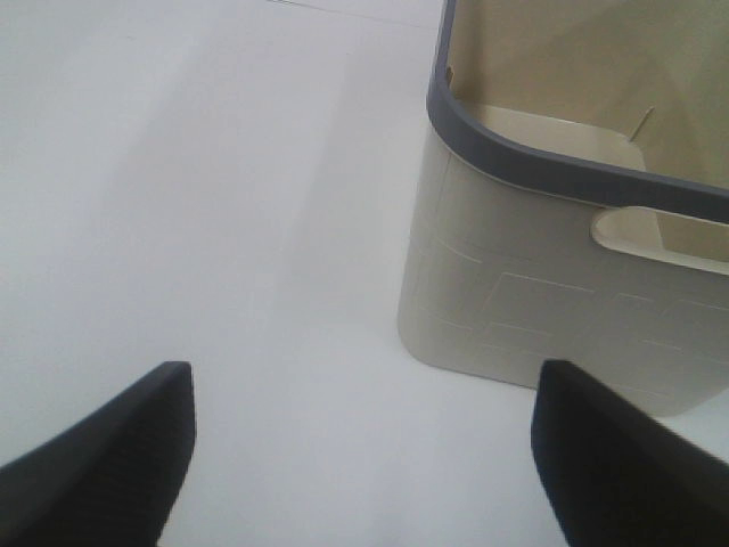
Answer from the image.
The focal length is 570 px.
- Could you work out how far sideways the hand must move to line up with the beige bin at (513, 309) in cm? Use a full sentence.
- The left/right gap between the gripper fingers and the beige bin at (513, 309) measures 8.7 centimeters right.
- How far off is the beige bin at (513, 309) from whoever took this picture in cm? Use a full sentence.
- From the viewpoint of this photo, the beige bin at (513, 309) is 31.9 centimeters away.
